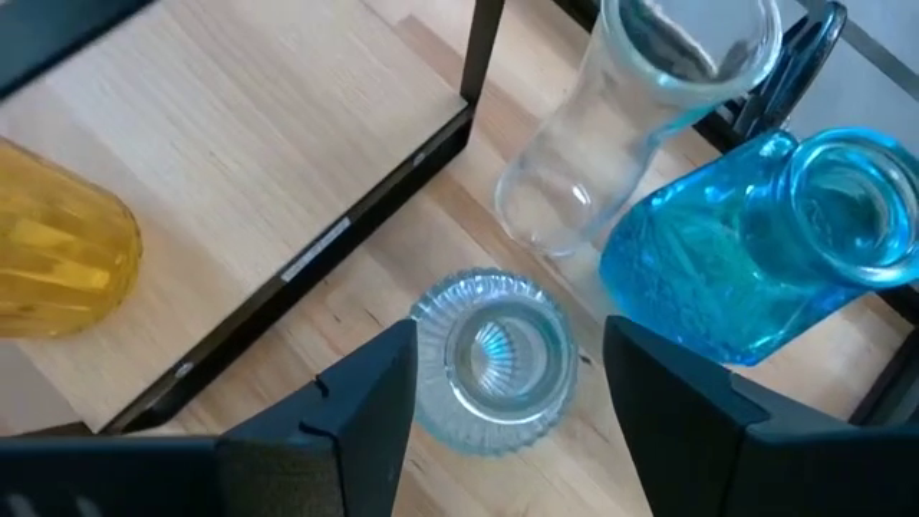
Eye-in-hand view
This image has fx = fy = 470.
If the blue vase at column 773, row 236 were moved to the other side of the yellow vase at column 68, row 224, which way would it travel in the picture, right or left?
a. right
b. left
Answer:
b
Which image direction, right or left, takes a centred tool away from the blue vase at column 773, row 236?
a. right
b. left
Answer:
b
Do you disagree or agree: the gripper isn't to the left of the yellow vase at column 68, row 224 in the wrist camera image.
a. agree
b. disagree
Answer:
a
